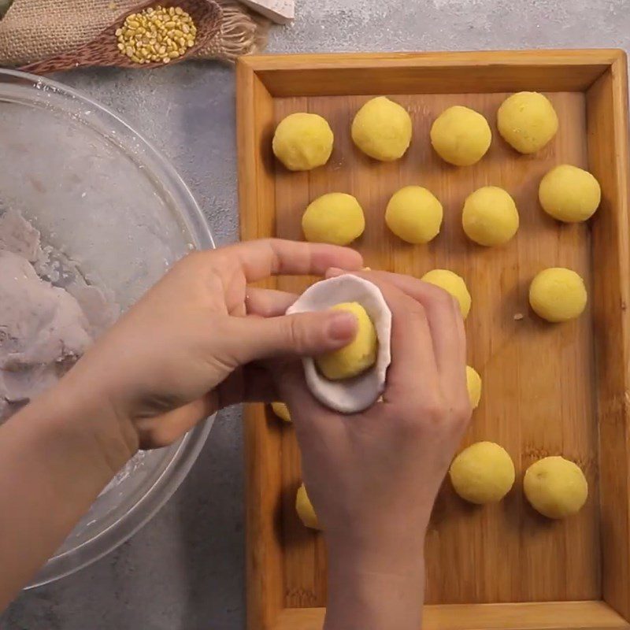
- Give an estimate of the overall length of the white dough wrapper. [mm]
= 67
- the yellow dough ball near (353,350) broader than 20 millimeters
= yes
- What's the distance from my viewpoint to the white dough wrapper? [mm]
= 558
